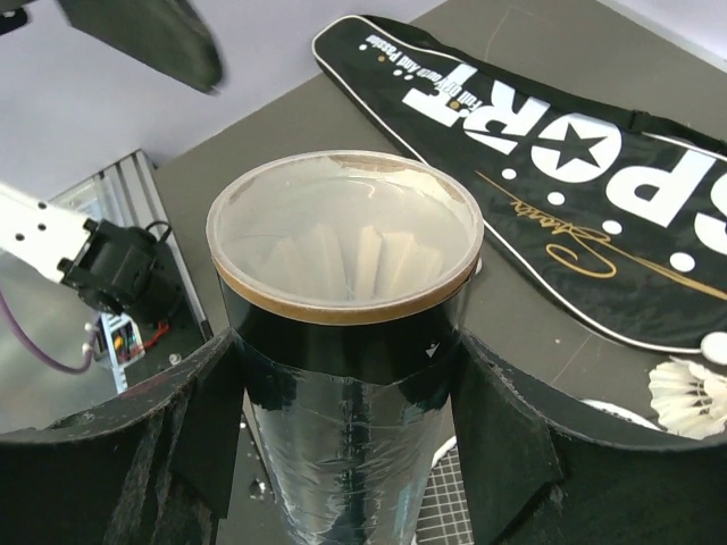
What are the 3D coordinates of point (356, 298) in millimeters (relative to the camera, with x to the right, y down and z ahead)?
(-2, 5, 99)

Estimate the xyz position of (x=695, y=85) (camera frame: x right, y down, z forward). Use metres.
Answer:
(0.409, -0.235, 0.541)

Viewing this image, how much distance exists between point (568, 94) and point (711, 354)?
339 millimetres

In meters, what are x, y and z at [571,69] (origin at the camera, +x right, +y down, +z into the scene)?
(0.283, -0.280, 0.597)

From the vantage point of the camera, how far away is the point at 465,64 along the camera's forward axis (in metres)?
0.62

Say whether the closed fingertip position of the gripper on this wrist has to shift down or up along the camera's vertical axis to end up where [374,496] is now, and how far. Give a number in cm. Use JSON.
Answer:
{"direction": "down", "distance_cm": 4.7}

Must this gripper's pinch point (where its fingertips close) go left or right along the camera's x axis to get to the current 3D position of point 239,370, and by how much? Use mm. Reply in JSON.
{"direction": "left", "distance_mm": 31}

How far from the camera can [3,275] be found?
662 millimetres

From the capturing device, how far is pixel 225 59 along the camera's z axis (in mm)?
688

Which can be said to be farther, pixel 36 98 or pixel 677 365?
pixel 36 98

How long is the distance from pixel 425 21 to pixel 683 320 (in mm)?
585

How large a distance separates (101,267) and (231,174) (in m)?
0.27

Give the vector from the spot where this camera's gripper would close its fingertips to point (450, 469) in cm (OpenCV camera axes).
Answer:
(8.3, 15.7, 25.6)

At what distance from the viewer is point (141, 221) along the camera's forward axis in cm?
64.3

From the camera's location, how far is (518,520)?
0.270 ft

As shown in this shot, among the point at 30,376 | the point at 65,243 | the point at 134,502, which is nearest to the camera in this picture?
the point at 134,502

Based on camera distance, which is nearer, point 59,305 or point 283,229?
point 283,229

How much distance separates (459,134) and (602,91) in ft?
0.63

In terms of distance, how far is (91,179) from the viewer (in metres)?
0.71

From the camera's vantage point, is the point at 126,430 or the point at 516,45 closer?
the point at 126,430

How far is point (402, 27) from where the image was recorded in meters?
0.69

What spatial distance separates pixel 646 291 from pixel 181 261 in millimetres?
543

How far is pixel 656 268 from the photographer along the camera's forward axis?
17.08 inches

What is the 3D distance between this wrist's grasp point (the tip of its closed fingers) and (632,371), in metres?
0.37

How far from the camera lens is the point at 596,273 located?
44.4 centimetres

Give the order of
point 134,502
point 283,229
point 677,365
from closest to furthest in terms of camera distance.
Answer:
point 134,502 → point 283,229 → point 677,365

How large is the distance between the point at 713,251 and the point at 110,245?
1.947ft
